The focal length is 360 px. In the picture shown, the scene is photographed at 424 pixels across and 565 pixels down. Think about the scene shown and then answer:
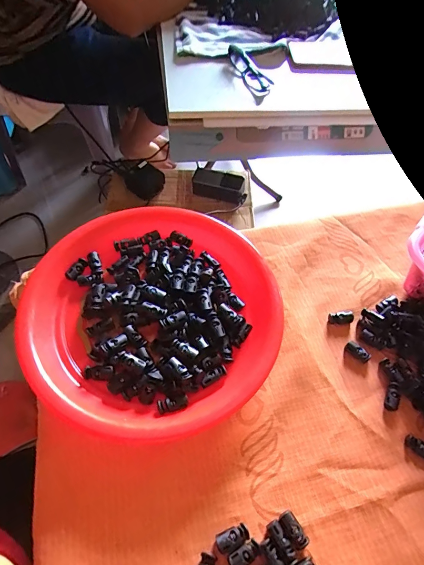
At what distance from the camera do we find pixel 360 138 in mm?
769

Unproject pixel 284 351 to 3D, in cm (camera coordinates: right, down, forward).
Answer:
(7.7, 7.4, 38.6)

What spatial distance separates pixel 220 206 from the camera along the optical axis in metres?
0.939

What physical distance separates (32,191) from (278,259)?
1.052 m

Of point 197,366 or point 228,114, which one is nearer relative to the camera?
point 197,366

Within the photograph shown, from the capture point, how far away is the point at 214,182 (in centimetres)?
93.1

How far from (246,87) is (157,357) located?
53.3 cm

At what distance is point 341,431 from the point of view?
1.153ft

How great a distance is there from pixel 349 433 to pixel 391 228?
0.963ft

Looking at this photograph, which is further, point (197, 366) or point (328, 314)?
point (328, 314)

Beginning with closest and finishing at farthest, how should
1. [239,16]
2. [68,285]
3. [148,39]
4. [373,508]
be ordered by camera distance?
[373,508] < [68,285] < [239,16] < [148,39]

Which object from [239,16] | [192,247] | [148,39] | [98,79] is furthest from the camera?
[98,79]

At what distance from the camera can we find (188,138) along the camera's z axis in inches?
27.57

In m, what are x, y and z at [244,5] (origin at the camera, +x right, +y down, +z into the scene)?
(0.071, -0.601, 0.783)

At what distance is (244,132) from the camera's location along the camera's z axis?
0.713 m

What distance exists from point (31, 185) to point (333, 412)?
124.2cm

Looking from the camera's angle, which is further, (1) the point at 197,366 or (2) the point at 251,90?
(2) the point at 251,90

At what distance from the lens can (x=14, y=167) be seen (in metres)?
1.213

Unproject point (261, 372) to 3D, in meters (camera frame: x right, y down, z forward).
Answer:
(0.047, 0.084, 0.339)

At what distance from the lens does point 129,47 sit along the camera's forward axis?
0.936m

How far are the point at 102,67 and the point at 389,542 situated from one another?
1.151 m

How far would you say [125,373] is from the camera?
1.120ft

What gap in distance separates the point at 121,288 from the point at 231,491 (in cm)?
22.2
